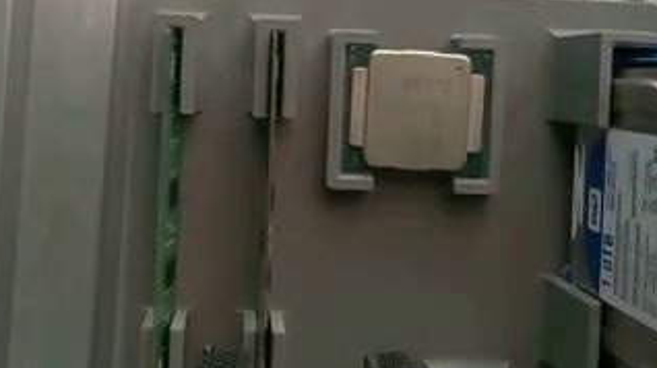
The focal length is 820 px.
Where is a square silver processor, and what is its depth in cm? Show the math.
Pixel: (418, 92)
Edges: (418, 52), (418, 170)
Apparent size = 170 - 52 = 118 px
Physical size ≈ 4.3 cm
Distance from the camera = focal length * physical size / apparent size = 820 * 4.3 / 118 = 29.9 cm
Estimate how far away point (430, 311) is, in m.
0.31
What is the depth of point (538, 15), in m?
0.32
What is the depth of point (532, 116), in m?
0.31
